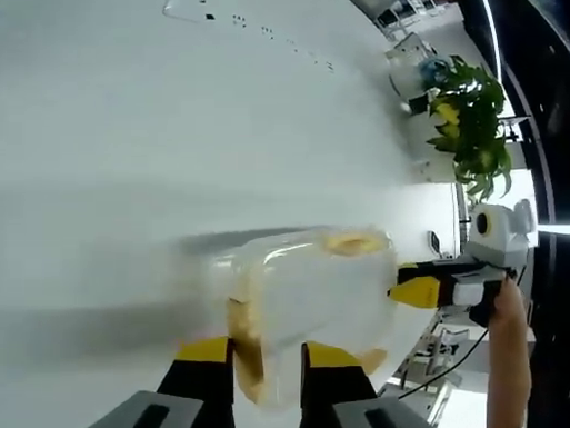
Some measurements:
What's the range from the camera to pixel [328, 166]?
A) 27 cm
B) 15 cm
A
From where the camera is, is pixel [202, 203] the more distant one compared to pixel [121, 221]?
A) No
B) Yes
B
What's the range from the camera to pixel [310, 107]?
A) 54 cm
B) 110 cm
C) 13 cm
D) 27 cm
D
Depth check: which is nearer the camera, pixel [85, 179] or pixel [193, 57]?
A) pixel [193, 57]
B) pixel [85, 179]
B
